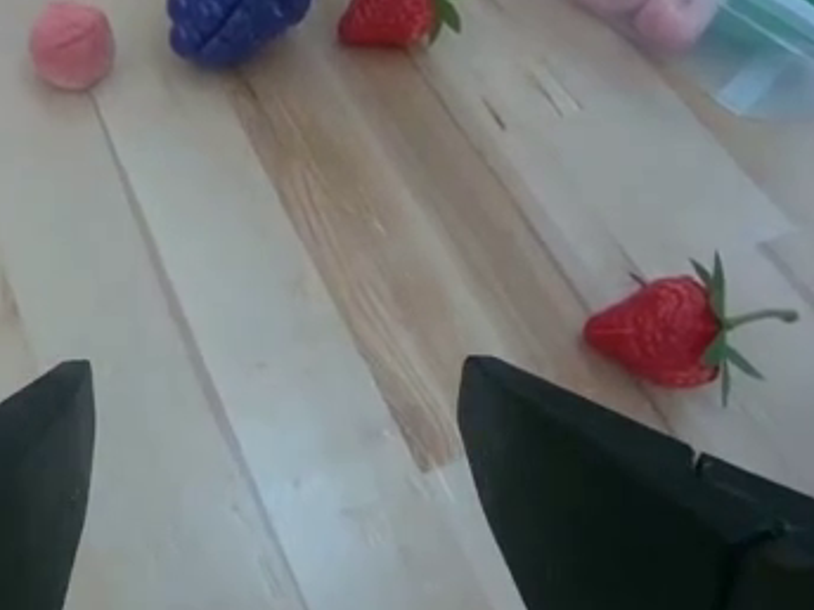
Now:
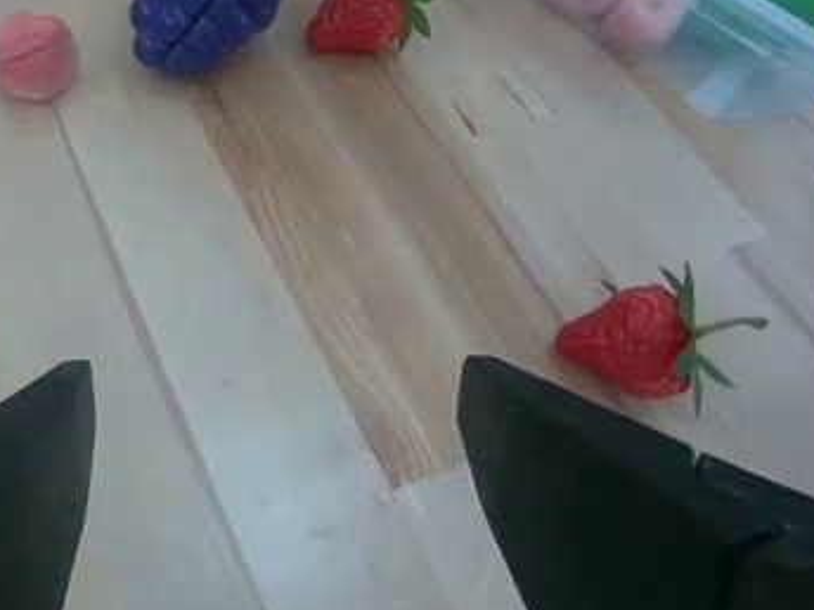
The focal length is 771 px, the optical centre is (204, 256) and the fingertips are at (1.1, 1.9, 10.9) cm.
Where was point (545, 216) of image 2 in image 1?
[574, 210]
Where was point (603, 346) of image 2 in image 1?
[631, 336]
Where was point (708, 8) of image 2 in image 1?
[740, 6]
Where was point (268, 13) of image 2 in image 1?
[302, 6]
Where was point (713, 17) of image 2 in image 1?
[745, 15]
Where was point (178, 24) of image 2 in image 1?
[214, 16]
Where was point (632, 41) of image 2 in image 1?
[662, 39]
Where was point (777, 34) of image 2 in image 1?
[809, 31]
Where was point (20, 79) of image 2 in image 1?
[58, 67]
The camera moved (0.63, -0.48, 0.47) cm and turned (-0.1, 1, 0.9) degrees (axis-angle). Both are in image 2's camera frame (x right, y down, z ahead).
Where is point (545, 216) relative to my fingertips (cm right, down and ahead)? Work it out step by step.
In image 1: (574, 210)
Lens distortion: small
Corrected for the turn = (574, 210) rotated by (0.1, -1, -0.9) degrees = (557, 203)
Disparity in y = 203 − 216 = -13 px
Pixels from centre = 203 − 256 = -53 px
Depth = (focal length × move down − pixels from centre × move ahead) ÷ disparity = (771 × (-0.48) − (-53) × 0.47) ÷ (-13) = (-370.08 − (-24.91)) ÷ (-13) = -345.17 ÷ (-13) = 26.6 cm
Right of the camera = (x − centre x) × depth ÷ focal length = (545 − 204) × 26.6 ÷ 771 = 11.8 cm
Down from the camera = (y − centre y) × depth ÷ focal length = (216 − 256) × 26.6 ÷ 771 = -1.4 cm
From the fingertips = (right, down, depth) − fingertips = (11.8, -1.4, 26.6) − (1.1, 1.9, 10.9) = (10.7, -3.3, 15.7) cm
Between the fingers? no
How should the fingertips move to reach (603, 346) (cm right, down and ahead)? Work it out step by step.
In image 1: (631, 336)
Lens distortion: small
Corrected for the turn = (631, 336) rotated by (0.1, -1, -0.9) degrees = (615, 327)
Disparity in y = 327 − 346 = -19 px
Pixels from centre = 327 − 256 = 71 px
Depth = (focal length × move down − pixels from centre × move ahead) ÷ disparity = (771 × (-0.48) − 71 × 0.47) ÷ (-19) = (-370.08 − 33.37) ÷ (-19) = -403.45 ÷ (-19) = 21.2 cm
Right of the camera = (x − centre x) × depth ÷ focal length = (603 − 204) × 21.2 ÷ 771 = 11.0 cm
Down from the camera = (y − centre y) × depth ÷ focal length = (346 − 256) × 21.2 ÷ 771 = 2.5 cm
From the fingertips = (right, down, depth) − fingertips = (11.0, 2.5, 21.2) − (1.1, 1.9, 10.9) = (9.9, 0.6, 10.3) cm
Between the fingers? no
